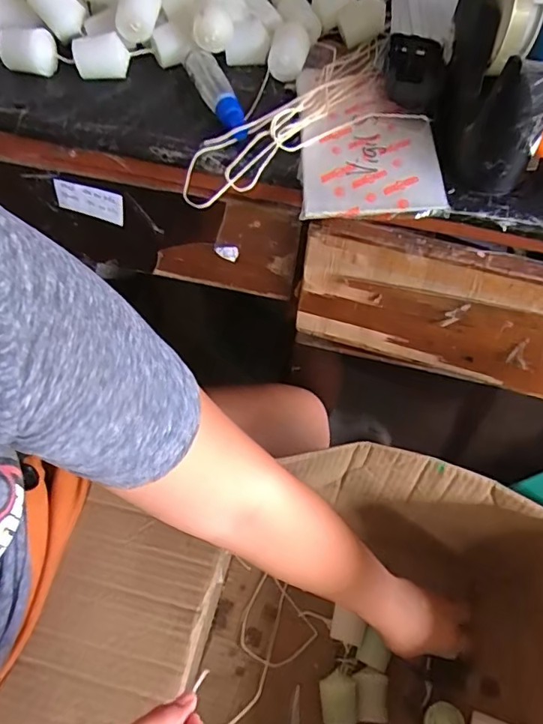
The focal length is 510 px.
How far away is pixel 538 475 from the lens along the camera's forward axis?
19.30 inches

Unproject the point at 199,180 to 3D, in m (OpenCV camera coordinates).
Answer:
(-0.066, -0.167, 0.464)

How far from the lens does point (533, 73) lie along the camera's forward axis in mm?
352

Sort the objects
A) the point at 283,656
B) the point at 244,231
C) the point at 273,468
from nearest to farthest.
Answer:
the point at 273,468 → the point at 244,231 → the point at 283,656

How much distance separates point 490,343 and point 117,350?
0.357 meters

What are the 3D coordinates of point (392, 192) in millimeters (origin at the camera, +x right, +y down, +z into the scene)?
(100, -141, 420)

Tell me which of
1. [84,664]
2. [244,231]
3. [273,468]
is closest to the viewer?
[273,468]

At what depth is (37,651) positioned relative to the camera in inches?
16.39

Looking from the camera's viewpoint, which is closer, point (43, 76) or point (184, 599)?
point (184, 599)

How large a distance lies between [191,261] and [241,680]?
44.3 cm

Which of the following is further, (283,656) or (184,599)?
(283,656)

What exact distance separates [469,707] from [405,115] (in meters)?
0.591

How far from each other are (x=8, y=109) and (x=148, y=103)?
12.9 centimetres

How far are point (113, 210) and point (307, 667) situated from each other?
52.5 cm

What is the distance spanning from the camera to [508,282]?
42.4 cm

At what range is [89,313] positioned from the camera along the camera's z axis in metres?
0.241

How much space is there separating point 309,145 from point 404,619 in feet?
1.427

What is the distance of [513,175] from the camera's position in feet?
1.361

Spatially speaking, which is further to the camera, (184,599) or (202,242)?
(202,242)

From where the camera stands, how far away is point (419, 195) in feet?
1.371

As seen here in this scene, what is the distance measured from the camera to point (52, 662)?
0.411 metres

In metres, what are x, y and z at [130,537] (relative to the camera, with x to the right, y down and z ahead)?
(-0.130, 0.161, 0.467)

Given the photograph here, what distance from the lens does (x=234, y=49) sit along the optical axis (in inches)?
19.50
